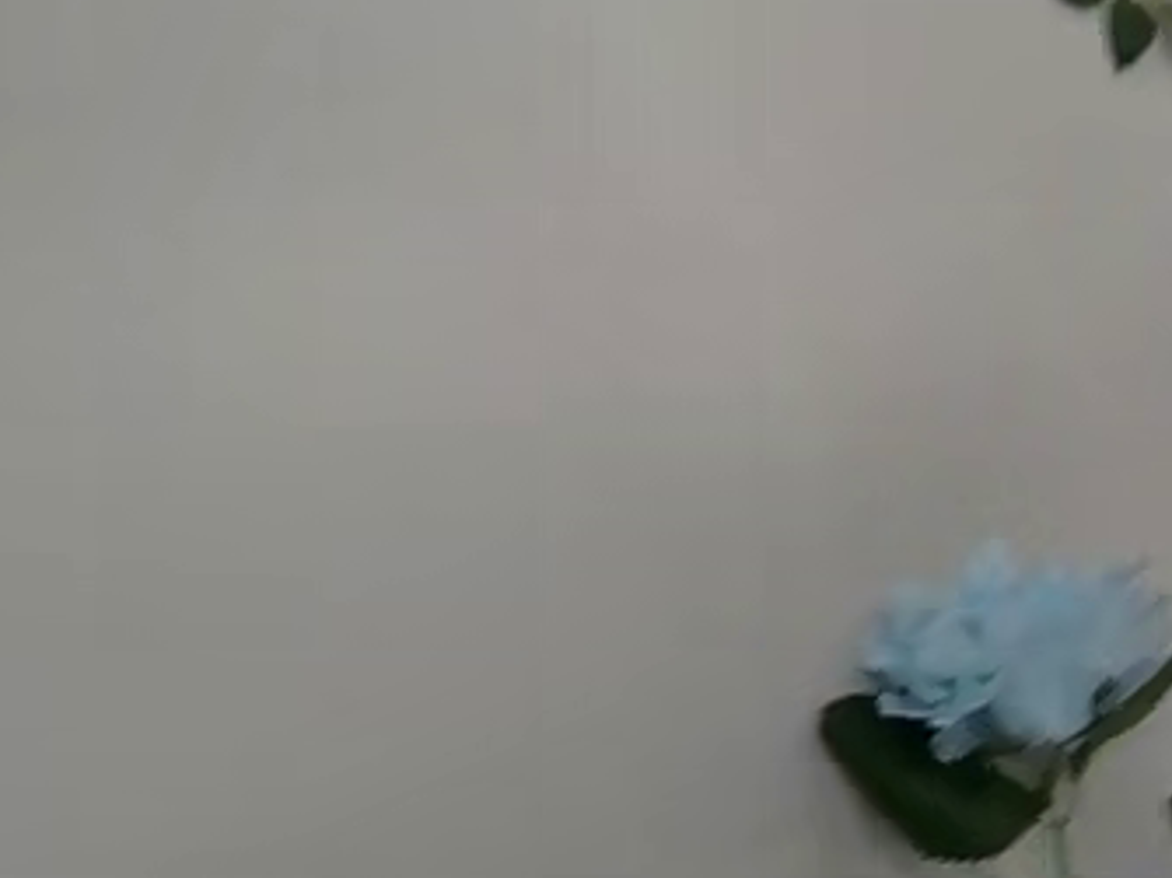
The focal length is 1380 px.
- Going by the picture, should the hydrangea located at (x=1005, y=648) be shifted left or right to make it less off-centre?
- Left.
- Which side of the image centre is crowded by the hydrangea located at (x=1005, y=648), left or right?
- Right.
